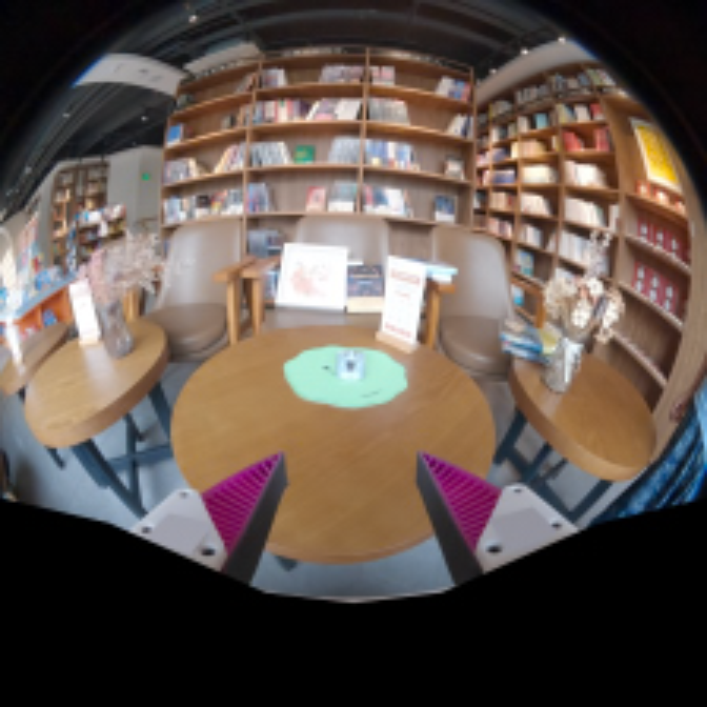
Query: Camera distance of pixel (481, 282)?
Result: Around 124.1 cm.
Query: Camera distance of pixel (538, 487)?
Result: Around 78.2 cm.
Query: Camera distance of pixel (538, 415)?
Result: Around 49.6 cm.
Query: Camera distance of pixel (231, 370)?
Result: Around 54.8 cm.
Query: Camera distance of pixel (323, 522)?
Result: Around 28.8 cm.
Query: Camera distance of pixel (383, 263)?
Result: Around 123.0 cm.
